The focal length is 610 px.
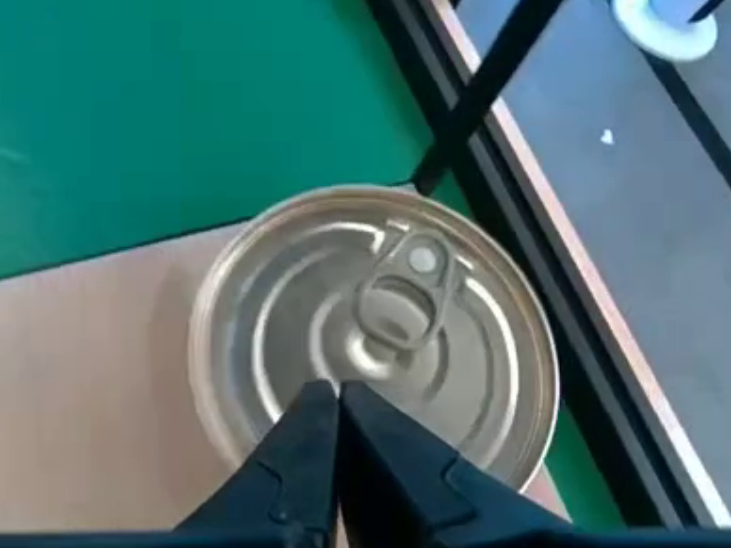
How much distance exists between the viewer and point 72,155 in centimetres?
23.2

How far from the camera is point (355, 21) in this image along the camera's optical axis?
11.96 inches

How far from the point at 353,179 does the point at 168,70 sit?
0.311 ft

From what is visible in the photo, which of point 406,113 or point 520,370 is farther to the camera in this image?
point 406,113

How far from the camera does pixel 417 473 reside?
7.0 cm

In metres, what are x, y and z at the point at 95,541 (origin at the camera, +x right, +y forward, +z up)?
(-0.016, 0.032, -0.015)

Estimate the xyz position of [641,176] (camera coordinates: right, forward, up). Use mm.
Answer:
(636, 1541, 227)

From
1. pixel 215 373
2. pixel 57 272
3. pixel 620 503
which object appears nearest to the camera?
pixel 215 373

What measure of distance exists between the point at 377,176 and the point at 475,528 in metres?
0.220

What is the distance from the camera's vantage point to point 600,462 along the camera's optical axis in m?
0.237

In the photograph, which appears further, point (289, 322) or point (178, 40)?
point (178, 40)

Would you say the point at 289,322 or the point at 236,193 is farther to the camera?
the point at 236,193

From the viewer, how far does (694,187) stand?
1574mm

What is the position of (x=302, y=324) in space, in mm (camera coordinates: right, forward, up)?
(-16, 150, -13)

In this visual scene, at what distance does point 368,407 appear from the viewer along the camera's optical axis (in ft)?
0.303

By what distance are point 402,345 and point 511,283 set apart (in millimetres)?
38

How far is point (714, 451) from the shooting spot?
1295 mm

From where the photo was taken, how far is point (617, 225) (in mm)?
1460

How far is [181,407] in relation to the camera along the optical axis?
0.539 feet

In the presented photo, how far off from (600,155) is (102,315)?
5.008 ft

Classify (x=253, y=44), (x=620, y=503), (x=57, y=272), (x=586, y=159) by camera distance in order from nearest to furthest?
(x=57, y=272) < (x=620, y=503) < (x=253, y=44) < (x=586, y=159)

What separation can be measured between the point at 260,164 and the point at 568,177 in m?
1.331

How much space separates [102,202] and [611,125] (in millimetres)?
1555
